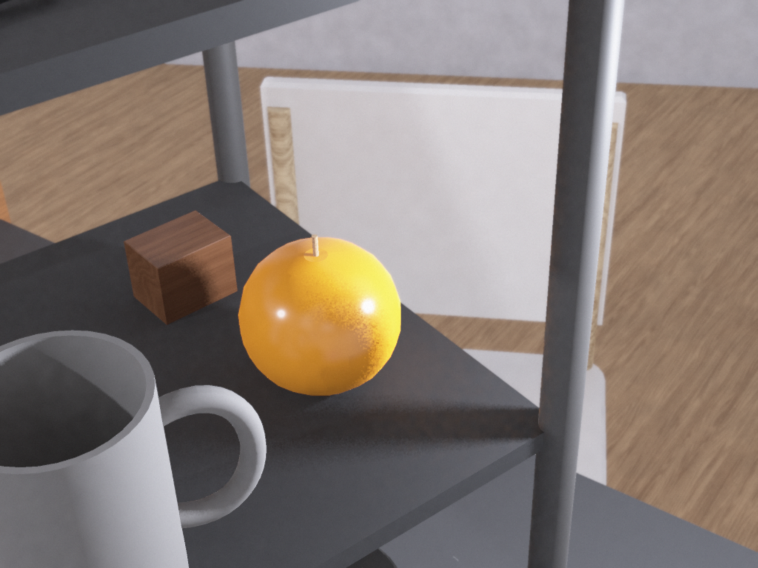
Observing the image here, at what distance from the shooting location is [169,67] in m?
3.36

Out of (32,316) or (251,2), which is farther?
(32,316)

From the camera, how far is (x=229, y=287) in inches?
23.98

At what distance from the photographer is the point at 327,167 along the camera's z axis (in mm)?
1427

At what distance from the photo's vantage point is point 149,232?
0.60m

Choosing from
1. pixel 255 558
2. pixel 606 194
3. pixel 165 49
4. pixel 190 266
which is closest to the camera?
pixel 165 49

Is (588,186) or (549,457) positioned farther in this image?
(549,457)

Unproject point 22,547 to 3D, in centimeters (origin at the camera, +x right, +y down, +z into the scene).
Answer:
(-12.0, 8.9, 39.7)

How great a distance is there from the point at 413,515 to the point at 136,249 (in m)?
0.20

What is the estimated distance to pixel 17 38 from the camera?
305 millimetres

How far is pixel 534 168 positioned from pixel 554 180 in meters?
0.03

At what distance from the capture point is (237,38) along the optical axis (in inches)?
12.83

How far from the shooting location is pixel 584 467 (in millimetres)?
1399

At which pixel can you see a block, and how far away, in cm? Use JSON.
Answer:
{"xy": [181, 266], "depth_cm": 58.1}

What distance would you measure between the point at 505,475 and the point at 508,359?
28.43 inches

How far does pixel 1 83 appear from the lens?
0.950 ft

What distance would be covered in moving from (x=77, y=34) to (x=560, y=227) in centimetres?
21.8

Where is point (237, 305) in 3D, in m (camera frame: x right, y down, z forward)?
(-0.073, 0.011, 0.605)
